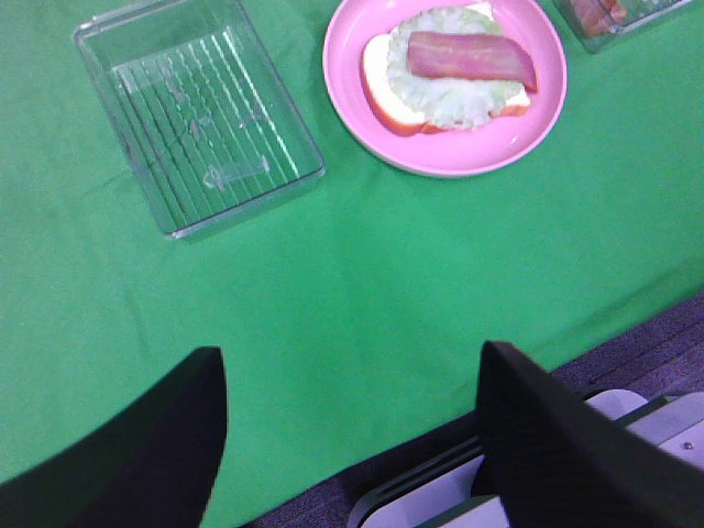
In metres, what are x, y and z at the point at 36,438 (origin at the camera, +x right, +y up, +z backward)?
(-0.227, -0.144, -0.398)

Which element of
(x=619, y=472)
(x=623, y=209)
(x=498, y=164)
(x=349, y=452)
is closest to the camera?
(x=619, y=472)

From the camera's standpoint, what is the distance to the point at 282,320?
0.432 meters

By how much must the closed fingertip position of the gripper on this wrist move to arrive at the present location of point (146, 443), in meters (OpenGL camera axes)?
(-0.029, 0.002, 0.042)

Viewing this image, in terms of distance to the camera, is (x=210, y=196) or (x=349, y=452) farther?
(x=210, y=196)

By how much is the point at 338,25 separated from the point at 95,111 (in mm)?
220

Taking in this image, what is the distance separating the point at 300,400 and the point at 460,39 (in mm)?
331

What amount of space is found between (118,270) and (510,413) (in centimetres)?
39.4

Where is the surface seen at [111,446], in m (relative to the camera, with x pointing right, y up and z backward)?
(-0.034, -0.030, -0.078)

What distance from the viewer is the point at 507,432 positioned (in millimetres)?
103

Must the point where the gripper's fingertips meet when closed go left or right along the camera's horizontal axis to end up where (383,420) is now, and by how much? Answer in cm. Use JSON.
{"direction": "right", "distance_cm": 2.6}

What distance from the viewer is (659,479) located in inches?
2.70

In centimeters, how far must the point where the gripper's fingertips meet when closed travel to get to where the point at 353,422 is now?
31.6

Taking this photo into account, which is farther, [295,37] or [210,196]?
[295,37]

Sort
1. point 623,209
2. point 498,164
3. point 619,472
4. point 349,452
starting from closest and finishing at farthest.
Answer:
point 619,472
point 349,452
point 498,164
point 623,209

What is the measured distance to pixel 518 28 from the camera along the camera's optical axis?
49.8 cm

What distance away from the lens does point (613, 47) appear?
1.702ft

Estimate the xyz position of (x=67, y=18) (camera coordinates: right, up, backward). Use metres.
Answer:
(-0.249, 0.196, -0.484)

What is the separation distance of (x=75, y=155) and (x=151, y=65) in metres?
0.102

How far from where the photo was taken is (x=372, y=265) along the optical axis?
0.449 meters

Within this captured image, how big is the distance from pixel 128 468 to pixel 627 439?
2.76 inches

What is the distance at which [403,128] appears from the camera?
46.3 cm

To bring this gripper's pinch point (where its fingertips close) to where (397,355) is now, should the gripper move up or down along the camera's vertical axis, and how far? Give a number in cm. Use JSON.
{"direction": "down", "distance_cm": 6.1}

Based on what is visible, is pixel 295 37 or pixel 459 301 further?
pixel 295 37

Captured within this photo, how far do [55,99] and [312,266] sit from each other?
0.261 m

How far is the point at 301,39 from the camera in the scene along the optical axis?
1.628ft

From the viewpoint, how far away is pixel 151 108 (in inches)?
18.41
